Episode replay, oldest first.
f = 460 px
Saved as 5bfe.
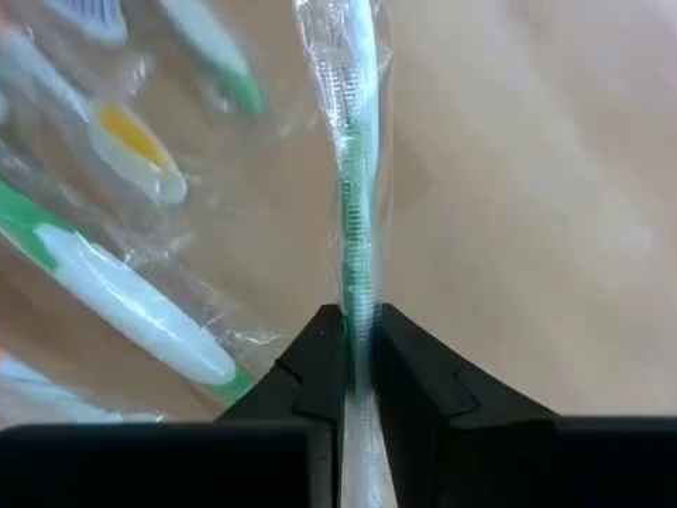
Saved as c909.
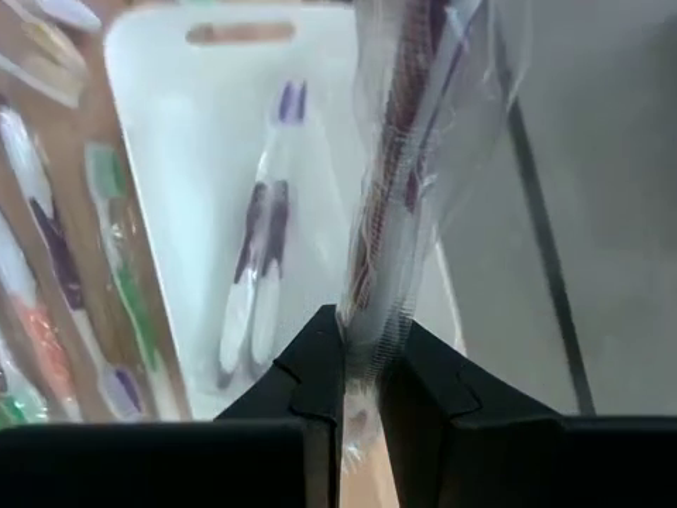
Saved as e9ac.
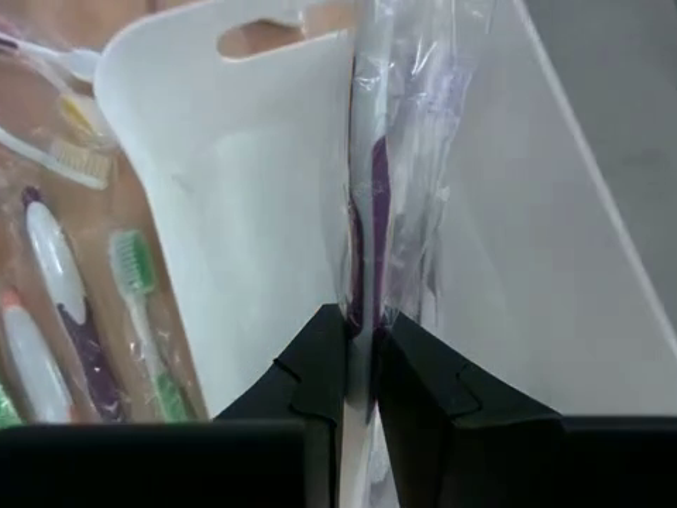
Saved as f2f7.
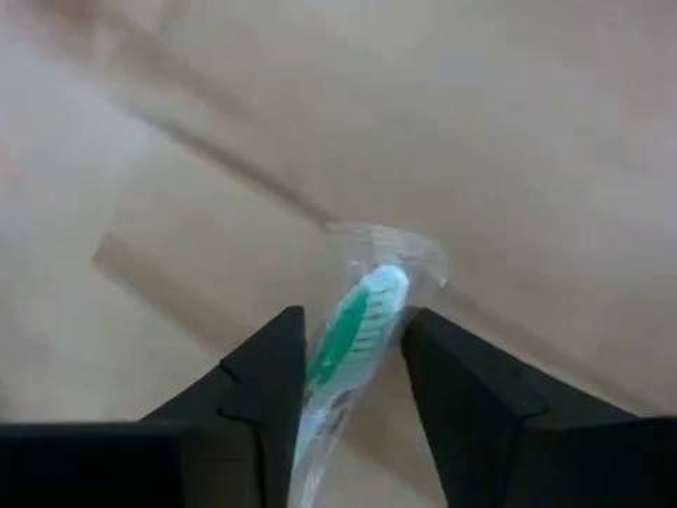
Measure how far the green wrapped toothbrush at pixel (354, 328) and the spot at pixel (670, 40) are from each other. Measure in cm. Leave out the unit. 8.6
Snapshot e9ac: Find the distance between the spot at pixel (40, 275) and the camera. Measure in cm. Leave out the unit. 19.8
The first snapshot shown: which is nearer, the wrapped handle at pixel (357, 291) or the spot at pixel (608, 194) wrapped handle at pixel (357, 291)
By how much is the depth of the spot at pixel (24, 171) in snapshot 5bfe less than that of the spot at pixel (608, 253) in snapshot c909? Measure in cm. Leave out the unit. 158.1
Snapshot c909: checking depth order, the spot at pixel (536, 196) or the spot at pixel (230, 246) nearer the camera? spot at pixel (230, 246)
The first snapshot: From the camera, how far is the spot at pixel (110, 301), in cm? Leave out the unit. 12.4
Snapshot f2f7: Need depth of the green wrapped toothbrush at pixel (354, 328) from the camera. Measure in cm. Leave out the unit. 9.5
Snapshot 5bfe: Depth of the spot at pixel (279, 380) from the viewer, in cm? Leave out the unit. 6.9
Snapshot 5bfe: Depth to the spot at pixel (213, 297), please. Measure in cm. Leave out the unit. 13.1
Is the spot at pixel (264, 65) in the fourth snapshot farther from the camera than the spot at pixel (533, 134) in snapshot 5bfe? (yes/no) no
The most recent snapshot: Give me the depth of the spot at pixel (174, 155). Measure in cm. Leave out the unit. 11.6
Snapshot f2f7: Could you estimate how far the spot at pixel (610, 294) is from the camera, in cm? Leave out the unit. 9.8
